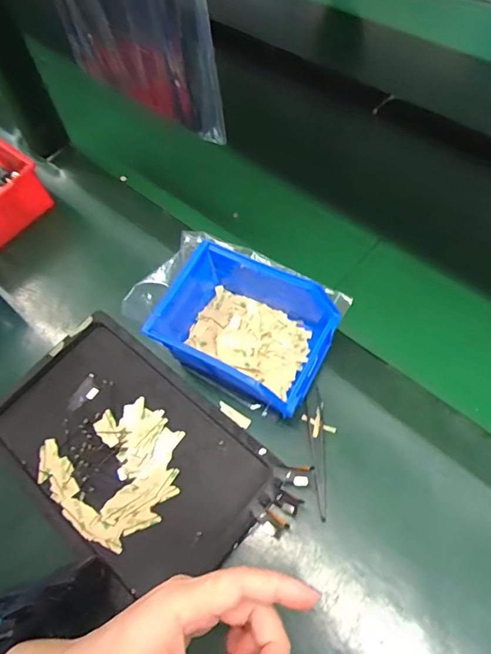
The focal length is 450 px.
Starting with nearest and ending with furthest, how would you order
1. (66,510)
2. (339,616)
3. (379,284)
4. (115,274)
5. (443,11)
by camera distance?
(339,616) < (66,510) < (379,284) < (115,274) < (443,11)

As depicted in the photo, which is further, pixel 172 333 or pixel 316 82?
pixel 316 82

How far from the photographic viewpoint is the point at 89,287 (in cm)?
65.2

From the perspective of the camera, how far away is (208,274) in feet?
1.484

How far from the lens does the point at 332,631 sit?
327mm

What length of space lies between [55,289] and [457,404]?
0.513 m

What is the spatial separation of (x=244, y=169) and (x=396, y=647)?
671mm

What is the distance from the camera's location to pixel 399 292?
1.592 feet

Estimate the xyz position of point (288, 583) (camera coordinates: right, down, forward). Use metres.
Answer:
(0.022, 0.130, 0.230)

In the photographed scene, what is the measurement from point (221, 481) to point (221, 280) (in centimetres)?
20.3

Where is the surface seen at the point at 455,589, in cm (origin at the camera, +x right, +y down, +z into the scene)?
(15.5, 19.4, 33.5)

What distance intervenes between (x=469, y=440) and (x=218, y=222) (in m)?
0.572

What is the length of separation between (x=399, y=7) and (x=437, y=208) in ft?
1.931

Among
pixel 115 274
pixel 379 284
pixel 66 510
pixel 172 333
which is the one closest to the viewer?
pixel 66 510

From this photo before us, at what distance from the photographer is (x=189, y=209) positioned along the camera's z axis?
80.1cm

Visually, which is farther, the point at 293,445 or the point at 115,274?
the point at 115,274

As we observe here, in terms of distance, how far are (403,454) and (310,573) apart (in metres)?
0.122

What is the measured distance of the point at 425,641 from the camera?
322mm

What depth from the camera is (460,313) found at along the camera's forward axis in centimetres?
48.5

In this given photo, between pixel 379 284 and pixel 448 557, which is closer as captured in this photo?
pixel 448 557

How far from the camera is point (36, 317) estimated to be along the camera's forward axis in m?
0.521

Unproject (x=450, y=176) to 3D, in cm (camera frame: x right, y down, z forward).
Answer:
(28.8, -21.2, 63.6)

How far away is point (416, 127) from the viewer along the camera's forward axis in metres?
0.660
